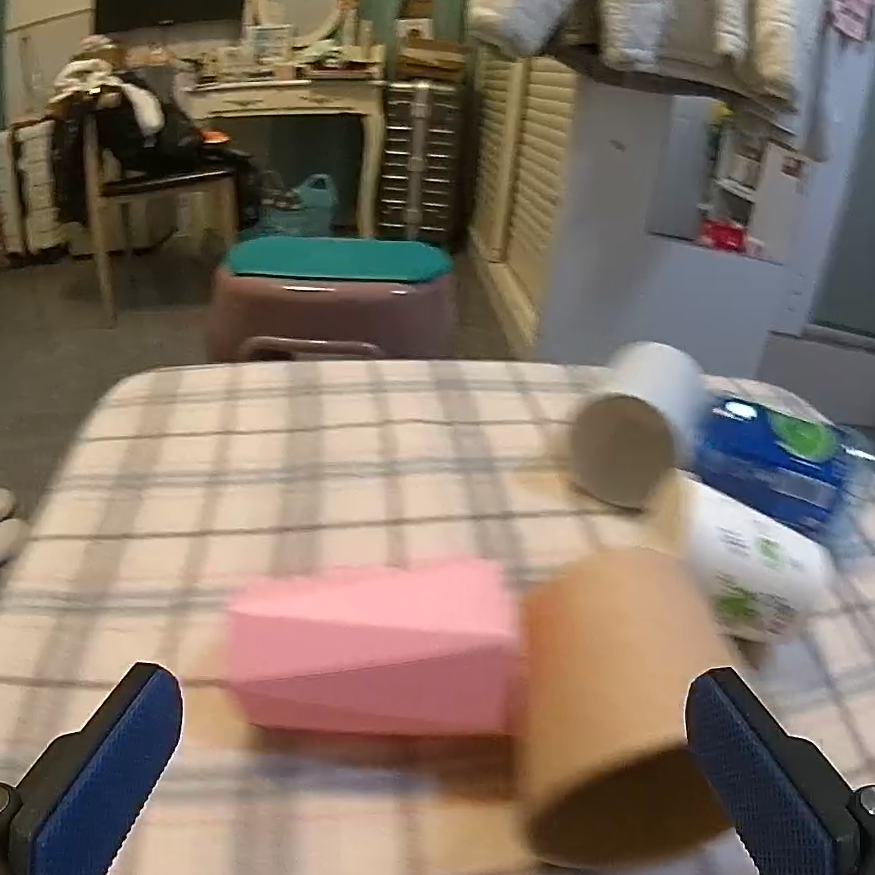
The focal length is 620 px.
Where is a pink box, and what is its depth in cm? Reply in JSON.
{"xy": [385, 652], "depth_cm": 19.4}
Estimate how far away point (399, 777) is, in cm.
21.1
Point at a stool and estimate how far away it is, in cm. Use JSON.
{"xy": [291, 296], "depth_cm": 73.0}
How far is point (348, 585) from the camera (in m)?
0.213
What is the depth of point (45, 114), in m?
1.863
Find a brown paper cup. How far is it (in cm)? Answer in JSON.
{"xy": [618, 634], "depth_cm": 18.1}
